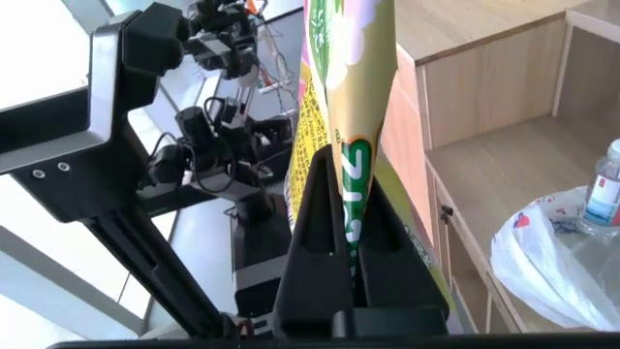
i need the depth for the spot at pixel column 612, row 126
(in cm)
70.5 centimeters

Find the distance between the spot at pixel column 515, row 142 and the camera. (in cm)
77.1 centimeters

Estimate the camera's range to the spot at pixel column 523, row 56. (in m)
0.706 meters

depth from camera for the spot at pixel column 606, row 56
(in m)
0.701 meters

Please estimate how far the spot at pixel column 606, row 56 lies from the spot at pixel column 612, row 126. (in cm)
15.7 centimeters

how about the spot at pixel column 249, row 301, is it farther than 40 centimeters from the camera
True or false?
true

